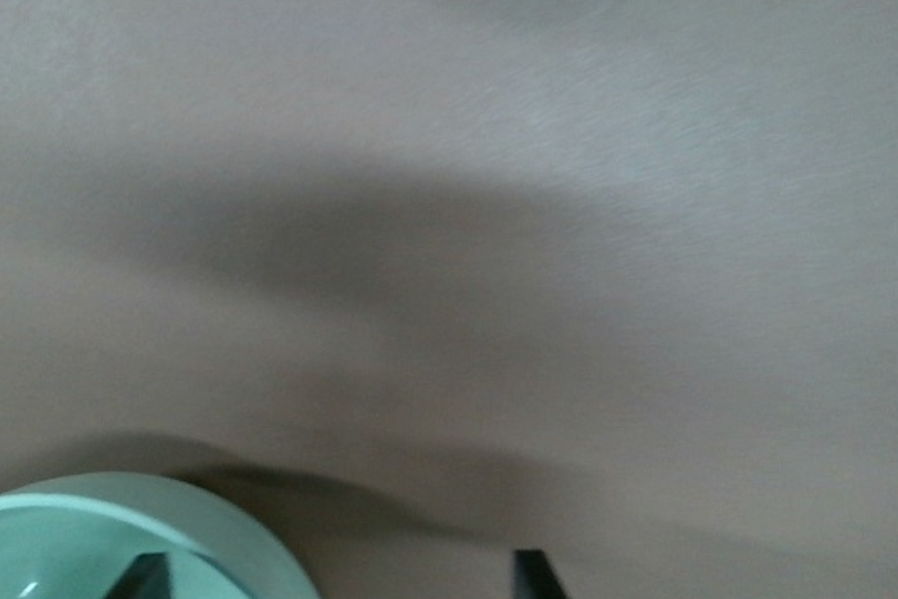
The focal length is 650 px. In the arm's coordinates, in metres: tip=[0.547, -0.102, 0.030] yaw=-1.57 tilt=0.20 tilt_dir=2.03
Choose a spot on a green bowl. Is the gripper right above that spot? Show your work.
Green bowl: pixel (4, 574)
Spot straight below the gripper: (370, 501)
Error right in the image ≈ -0.117 m
Error up in the image ≈ -0.026 m
Image right, in the arm's axes = (cos(yaw), sin(yaw)) = (cos(-1.57), sin(-1.57)) = (0.001, -1.000)
Image up, in the arm's axes = (-sin(yaw), cos(yaw)) = (1.000, 0.001)
Move = error right × image right + error up × image up = -0.117 × (0.001, -1.000) + (-0.026) × (1.000, 0.001) = (-0.026, 0.117) m
Goal = tip + move = (0.547, -0.102) + (-0.026, 0.117) = (0.521, 0.015) m
Length of the move = √((-0.026)² + 0.117²) = 0.120 m
Lined up (within 0.02 m)? 0.120 ≥ 0.02, so no
